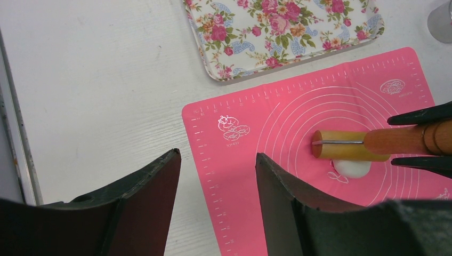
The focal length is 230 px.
- hey, could you tell me where the dough is compared to the gripper's fingertips? i'd like x, y, z in inches, with the camera's axes being x right, y down, z forward.
= 7.4, 1.5, 7.1
